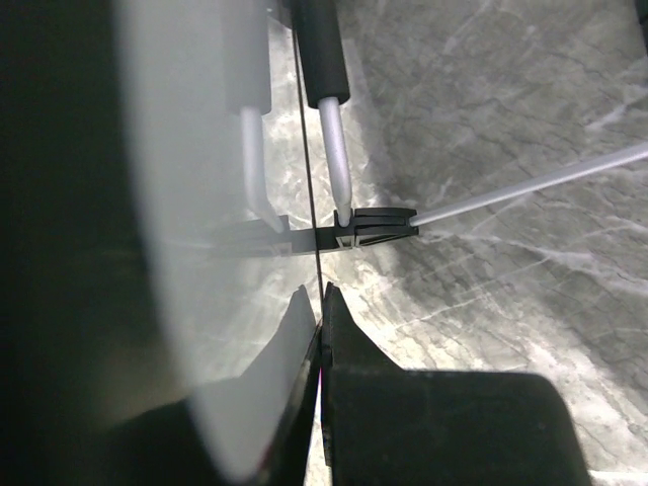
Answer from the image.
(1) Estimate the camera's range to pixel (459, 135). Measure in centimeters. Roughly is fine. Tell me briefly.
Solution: Measured from the camera, pixel (459, 135) is 18 cm away.
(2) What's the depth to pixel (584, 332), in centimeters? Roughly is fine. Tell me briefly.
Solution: Measured from the camera, pixel (584, 332) is 15 cm away.
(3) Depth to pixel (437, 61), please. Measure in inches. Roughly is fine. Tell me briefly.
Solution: In camera coordinates, pixel (437, 61) has a depth of 7 in.
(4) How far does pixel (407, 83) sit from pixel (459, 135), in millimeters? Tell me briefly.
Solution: Taking depth into account, pixel (459, 135) and pixel (407, 83) are 42 mm apart.
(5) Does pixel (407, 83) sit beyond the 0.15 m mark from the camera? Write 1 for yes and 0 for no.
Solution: 1
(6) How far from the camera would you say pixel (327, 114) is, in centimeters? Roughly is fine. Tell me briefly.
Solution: The depth of pixel (327, 114) is 13 cm.
